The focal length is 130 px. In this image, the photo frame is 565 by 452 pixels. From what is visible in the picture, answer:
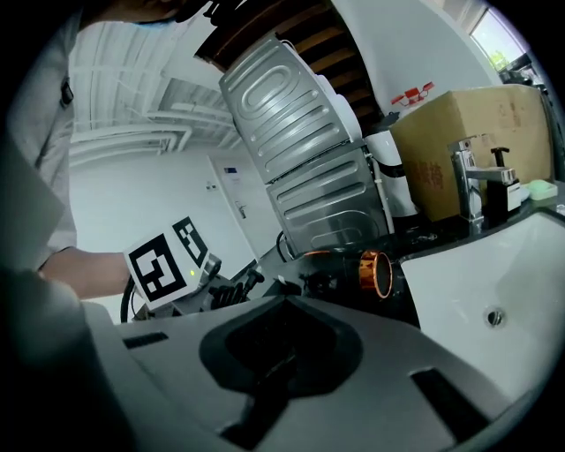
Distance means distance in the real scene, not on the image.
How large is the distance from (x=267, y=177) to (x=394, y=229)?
65.1cm

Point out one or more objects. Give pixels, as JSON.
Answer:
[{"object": "chrome faucet", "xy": [472, 186]}, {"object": "cardboard box", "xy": [477, 130]}, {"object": "orange nozzle ring", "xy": [375, 273]}]

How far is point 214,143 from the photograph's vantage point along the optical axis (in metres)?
2.145

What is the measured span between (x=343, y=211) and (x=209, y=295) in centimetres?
56.5

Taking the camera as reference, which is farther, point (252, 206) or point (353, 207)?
point (252, 206)

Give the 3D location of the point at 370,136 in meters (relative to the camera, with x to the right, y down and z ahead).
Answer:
(0.723, -0.778, 0.872)

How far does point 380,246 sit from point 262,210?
8.756 ft

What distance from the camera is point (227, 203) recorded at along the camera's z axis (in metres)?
2.159

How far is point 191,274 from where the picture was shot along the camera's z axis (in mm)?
102

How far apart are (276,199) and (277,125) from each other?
0.363m

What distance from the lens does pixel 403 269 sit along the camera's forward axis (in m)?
0.180

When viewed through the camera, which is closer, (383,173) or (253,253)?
(383,173)

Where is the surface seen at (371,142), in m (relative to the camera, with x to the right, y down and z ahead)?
(0.736, -0.731, 0.893)

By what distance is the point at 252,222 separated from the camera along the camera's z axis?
2.530 meters

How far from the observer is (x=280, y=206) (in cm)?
69.6

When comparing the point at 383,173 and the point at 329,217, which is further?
the point at 383,173

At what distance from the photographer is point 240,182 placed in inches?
98.41

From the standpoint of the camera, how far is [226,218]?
2.087 metres
